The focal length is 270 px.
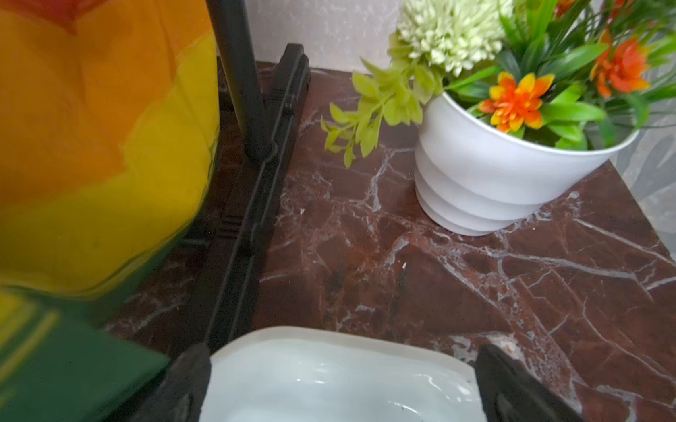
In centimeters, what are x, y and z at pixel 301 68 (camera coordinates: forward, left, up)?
(33.9, 4.6, 17.0)

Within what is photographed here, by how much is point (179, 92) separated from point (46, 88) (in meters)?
0.129

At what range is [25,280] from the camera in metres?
0.110

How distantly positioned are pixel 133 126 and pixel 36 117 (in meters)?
0.094

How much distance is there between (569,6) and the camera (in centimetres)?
15.1

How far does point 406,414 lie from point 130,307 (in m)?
0.203

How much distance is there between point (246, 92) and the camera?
191 millimetres

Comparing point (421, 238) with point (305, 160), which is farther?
point (305, 160)

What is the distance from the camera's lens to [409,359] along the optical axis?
134mm

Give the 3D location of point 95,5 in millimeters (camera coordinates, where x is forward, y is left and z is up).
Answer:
(159, 145, 115)

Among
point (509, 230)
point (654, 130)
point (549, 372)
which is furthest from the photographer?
point (654, 130)

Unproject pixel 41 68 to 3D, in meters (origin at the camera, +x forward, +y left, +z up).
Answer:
(0.097, 0.107, 0.048)

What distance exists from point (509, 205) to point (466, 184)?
3.4cm

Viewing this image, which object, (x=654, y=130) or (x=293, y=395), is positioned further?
(x=654, y=130)

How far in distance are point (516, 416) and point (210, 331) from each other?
0.150 metres

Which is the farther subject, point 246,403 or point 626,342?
point 626,342

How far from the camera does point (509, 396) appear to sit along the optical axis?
0.257ft

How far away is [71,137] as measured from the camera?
10.3cm

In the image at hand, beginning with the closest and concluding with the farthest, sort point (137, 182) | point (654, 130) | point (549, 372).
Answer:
point (137, 182)
point (549, 372)
point (654, 130)

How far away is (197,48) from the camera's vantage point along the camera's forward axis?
0.797ft

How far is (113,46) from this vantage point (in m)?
0.172

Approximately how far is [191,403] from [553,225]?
0.310m

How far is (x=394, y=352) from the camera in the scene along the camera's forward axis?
13.5 centimetres
